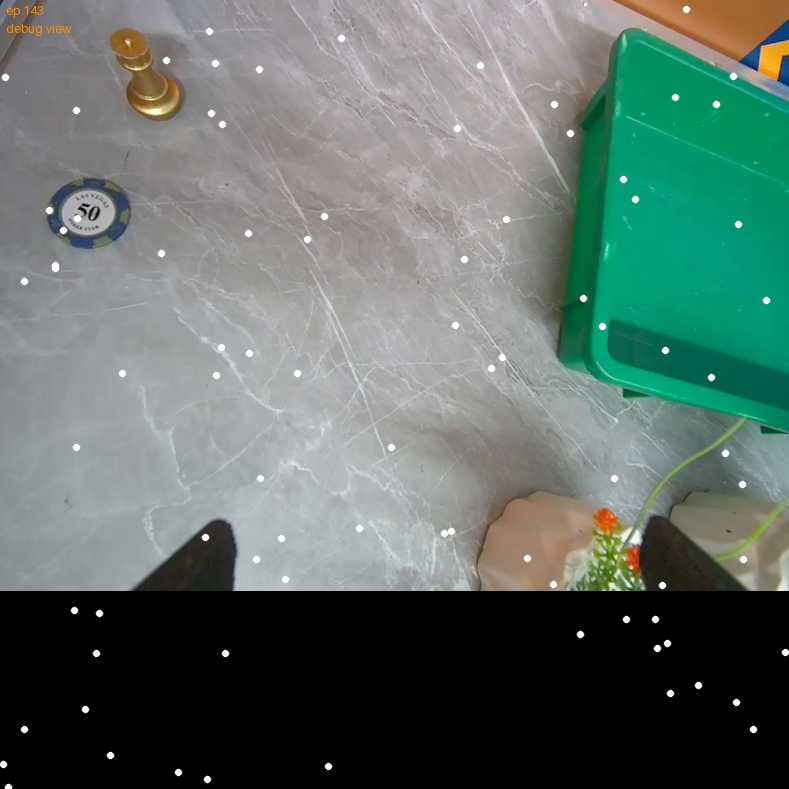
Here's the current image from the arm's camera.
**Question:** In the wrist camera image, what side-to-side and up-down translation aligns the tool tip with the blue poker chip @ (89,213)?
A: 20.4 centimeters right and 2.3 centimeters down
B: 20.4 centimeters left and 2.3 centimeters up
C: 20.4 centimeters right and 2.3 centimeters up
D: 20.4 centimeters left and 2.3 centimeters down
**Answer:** B

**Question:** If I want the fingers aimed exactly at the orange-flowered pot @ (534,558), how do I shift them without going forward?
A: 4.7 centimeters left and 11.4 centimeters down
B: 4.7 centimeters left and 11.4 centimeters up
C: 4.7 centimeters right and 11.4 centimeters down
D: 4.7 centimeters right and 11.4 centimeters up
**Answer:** C

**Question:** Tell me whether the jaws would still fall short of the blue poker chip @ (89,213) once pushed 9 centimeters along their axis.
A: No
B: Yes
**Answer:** B

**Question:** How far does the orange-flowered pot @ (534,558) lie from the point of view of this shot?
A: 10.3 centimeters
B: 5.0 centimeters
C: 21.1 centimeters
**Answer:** C

